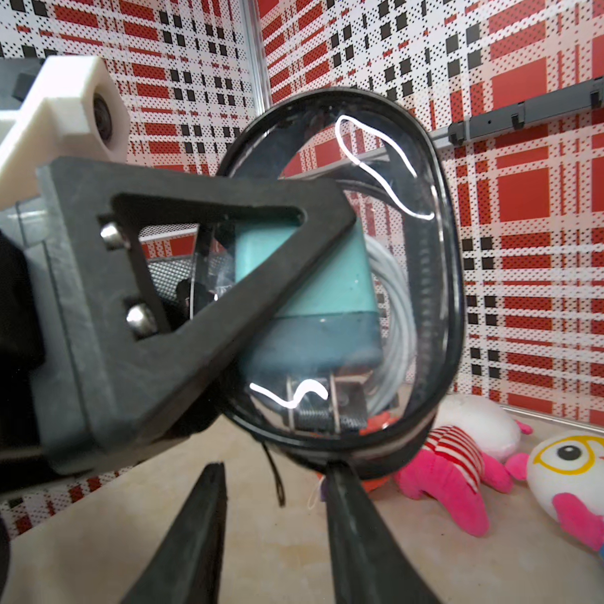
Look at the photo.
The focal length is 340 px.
Prompt: How far ahead of the fingertips, in the direction they point, is the case at [361, 131]?
Response: approx. 5.7 cm

Prompt: Work out how much the end effector should move sideways and vertically to point at the case at [361, 131].
Response: right by 2.7 cm and up by 8.4 cm

